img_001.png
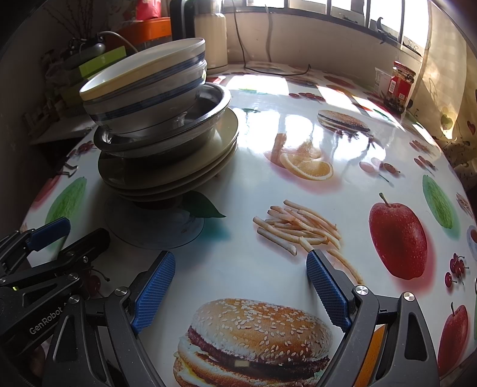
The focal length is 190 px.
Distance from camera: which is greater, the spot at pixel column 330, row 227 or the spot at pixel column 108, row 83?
the spot at pixel column 330, row 227

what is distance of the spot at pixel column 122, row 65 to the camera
about 0.130m

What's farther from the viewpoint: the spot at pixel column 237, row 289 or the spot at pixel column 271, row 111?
the spot at pixel column 271, row 111

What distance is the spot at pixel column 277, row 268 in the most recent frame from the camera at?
about 0.113m

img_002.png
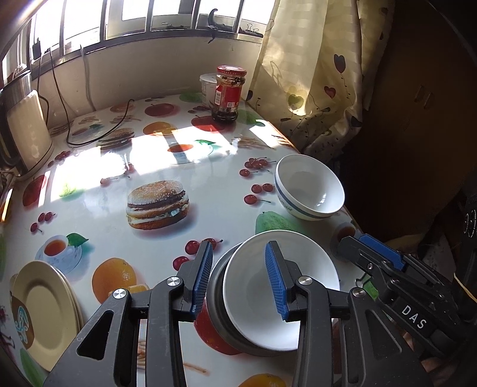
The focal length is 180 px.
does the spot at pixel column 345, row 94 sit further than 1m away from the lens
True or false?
false

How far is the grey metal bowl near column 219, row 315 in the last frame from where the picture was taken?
about 0.143m

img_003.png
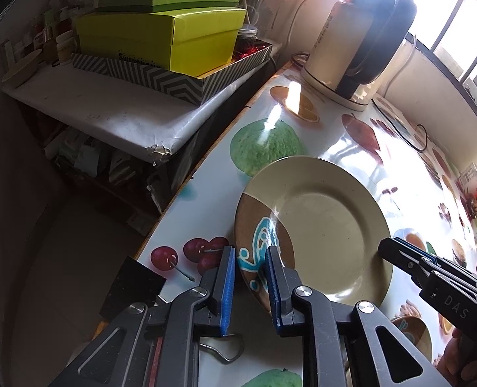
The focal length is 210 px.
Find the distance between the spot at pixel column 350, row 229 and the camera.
about 0.157m

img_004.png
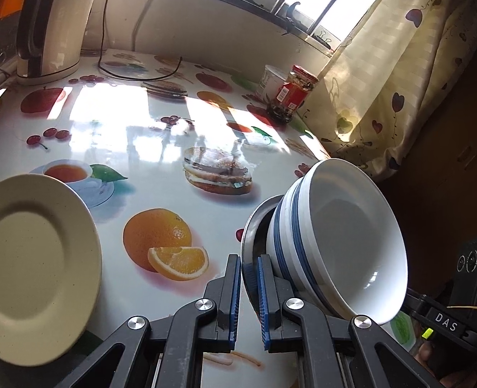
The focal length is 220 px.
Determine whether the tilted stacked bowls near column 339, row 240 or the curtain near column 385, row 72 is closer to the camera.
the tilted stacked bowls

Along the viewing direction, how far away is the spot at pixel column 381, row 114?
about 0.603m

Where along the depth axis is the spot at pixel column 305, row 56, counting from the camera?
about 0.588m

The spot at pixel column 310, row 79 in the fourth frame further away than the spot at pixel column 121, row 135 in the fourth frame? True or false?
true

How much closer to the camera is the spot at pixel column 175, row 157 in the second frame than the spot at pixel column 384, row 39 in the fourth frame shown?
0.092m

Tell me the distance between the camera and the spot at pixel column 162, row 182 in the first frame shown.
about 0.122m

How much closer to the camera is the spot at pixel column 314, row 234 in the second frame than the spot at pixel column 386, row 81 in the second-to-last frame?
0.130m

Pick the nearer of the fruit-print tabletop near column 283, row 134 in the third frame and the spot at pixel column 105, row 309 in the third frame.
the spot at pixel column 105, row 309 in the third frame

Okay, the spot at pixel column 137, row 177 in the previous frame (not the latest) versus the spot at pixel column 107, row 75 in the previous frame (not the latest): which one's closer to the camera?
the spot at pixel column 107, row 75 in the previous frame (not the latest)

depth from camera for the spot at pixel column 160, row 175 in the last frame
about 0.233m

